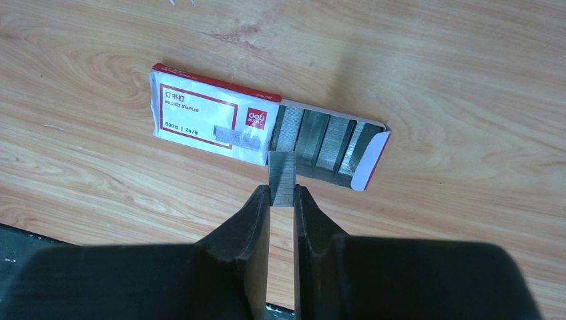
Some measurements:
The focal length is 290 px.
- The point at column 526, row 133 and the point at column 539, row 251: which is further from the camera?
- the point at column 539, row 251
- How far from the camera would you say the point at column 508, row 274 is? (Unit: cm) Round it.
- around 3 cm
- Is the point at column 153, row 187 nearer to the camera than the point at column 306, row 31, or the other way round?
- the point at column 306, row 31
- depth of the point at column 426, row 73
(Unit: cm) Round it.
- around 13 cm
